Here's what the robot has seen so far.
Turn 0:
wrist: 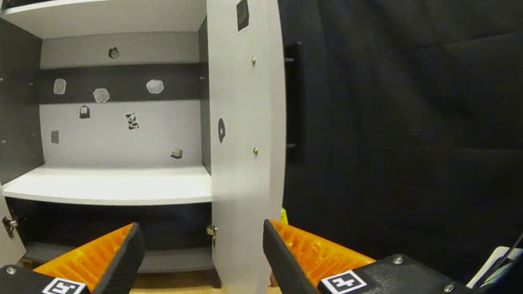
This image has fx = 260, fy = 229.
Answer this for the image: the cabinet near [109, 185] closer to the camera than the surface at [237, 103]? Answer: no
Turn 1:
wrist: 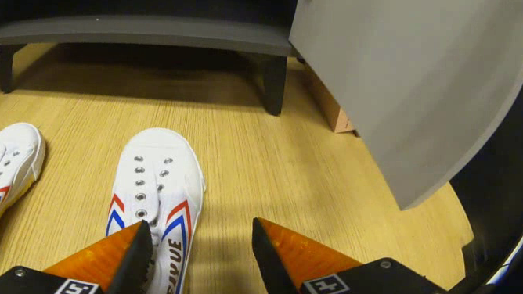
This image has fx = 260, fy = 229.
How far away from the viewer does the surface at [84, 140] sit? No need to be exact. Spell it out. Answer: ten inches
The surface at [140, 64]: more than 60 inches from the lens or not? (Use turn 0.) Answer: no
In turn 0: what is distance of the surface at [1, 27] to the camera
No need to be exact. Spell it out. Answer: nine inches
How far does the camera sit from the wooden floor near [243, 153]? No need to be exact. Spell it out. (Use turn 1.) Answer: twelve inches
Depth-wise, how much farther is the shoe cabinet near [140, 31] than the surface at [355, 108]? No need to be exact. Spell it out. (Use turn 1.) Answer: two inches
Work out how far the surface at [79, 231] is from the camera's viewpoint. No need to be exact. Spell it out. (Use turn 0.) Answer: twenty-one inches
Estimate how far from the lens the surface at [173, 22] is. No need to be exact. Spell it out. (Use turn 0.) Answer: twenty inches
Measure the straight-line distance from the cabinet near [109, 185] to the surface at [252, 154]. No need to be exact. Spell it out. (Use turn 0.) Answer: sixteen inches
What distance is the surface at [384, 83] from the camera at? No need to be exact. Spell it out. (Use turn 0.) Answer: thirty-two inches
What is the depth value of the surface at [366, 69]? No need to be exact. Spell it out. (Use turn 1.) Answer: seven inches
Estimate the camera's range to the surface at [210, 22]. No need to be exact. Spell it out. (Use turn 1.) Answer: twelve inches
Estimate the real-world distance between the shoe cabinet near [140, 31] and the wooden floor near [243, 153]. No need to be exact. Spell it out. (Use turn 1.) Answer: eight inches
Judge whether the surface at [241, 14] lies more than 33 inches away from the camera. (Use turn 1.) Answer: no
